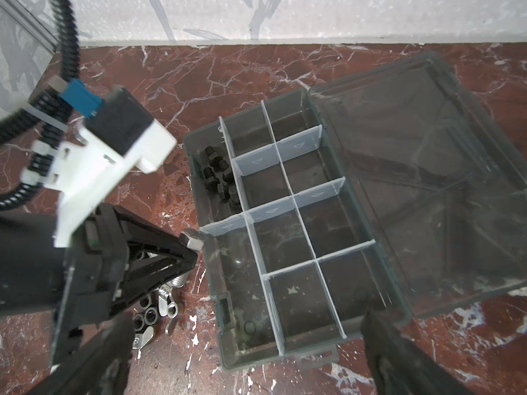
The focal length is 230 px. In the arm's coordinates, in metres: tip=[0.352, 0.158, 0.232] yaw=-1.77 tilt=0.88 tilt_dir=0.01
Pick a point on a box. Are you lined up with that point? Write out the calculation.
Box: at (210, 279)
Where the gripper would land if lowered vertically: (286, 302)
Offset right in the picture ~ -0.086 m
Offset up in the picture ~ 0.026 m
Picture right, in the arm's axes = (cos(yaw), sin(yaw)) = (cos(-1.77), sin(-1.77)) = (-0.198, -0.980)
Picture up, in the arm's axes = (-sin(yaw), cos(yaw)) = (0.980, -0.198)
Move = offset right * picture right + offset up * picture up = -0.086 * (-0.198, -0.980) + 0.026 * (0.980, -0.198) = (0.043, 0.079) m
Target = tip + move = (0.352, 0.158) + (0.043, 0.079) = (0.395, 0.237) m
Distance to move = sqrt(0.043**2 + 0.079**2) = 0.090 m
Lined up (within 0.02 m)? 0.090 >= 0.02, so no
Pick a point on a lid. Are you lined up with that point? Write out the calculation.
Lid: at (441, 183)
Where the gripper would land if lowered vertically: (286, 302)
Offset right in the picture ~ 0.207 m
Offset up in the picture ~ 0.131 m
Picture right, in the arm's axes = (cos(yaw), sin(yaw)) = (cos(-1.77), sin(-1.77)) = (-0.198, -0.980)
Picture up, in the arm's axes = (-sin(yaw), cos(yaw)) = (0.980, -0.198)
Move = offset right * picture right + offset up * picture up = 0.207 * (-0.198, -0.980) + 0.131 * (0.980, -0.198) = (0.087, -0.229) m
Target = tip + move = (0.352, 0.158) + (0.087, -0.229) = (0.439, -0.071) m
Distance to move = sqrt(0.087**2 + (-0.229)**2) = 0.245 m
Lined up (within 0.02 m)? 0.245 >= 0.02, so no
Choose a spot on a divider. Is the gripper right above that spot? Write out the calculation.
Divider: at (222, 226)
Where the gripper would land if lowered vertically: (286, 302)
Offset right in the picture ~ -0.074 m
Offset up in the picture ~ 0.087 m
Picture right, in the arm's axes = (cos(yaw), sin(yaw)) = (cos(-1.77), sin(-1.77)) = (-0.198, -0.980)
Picture up, in the arm's axes = (-sin(yaw), cos(yaw)) = (0.980, -0.198)
Move = offset right * picture right + offset up * picture up = -0.074 * (-0.198, -0.980) + 0.087 * (0.980, -0.198) = (0.100, 0.055) m
Target = tip + move = (0.352, 0.158) + (0.100, 0.055) = (0.452, 0.213) m
Distance to move = sqrt(0.100**2 + 0.055**2) = 0.114 m
Lined up (within 0.02 m)? 0.114 >= 0.02, so no
